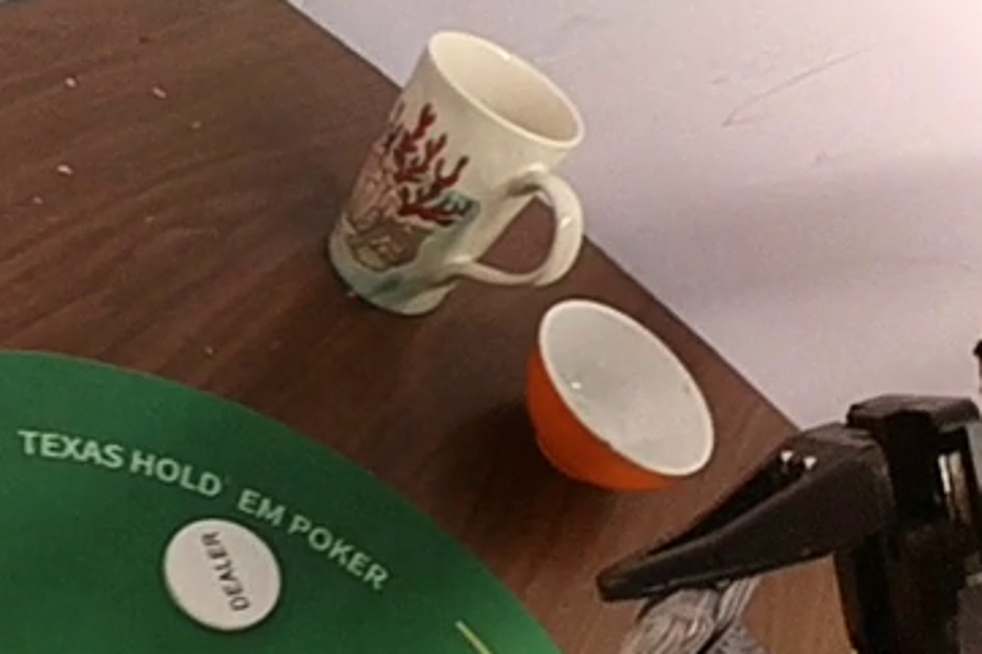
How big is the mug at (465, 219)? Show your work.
Actual size ≈ 15.0 cm
Edge pixels: (419, 313), (539, 73)
Size in the image = √((539 - 419)² + (313 - 73)²) = 268 px
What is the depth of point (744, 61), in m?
0.621
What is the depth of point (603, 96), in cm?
68.4
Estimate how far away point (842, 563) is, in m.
0.249
